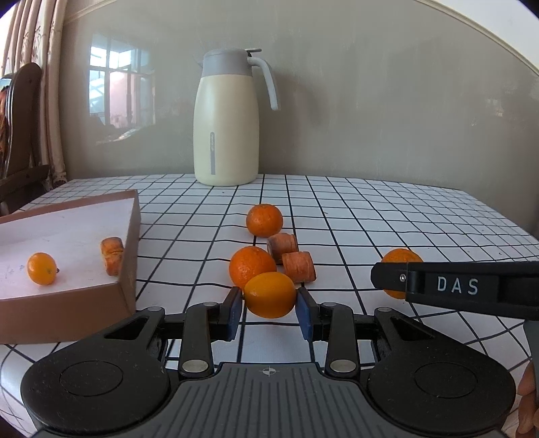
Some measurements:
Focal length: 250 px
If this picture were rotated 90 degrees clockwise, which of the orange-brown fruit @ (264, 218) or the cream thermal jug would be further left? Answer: The orange-brown fruit.
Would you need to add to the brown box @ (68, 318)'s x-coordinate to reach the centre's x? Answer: Yes.
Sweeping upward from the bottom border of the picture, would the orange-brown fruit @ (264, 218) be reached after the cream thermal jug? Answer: No.
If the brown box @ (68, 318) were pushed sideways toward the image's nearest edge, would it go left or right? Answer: Left.
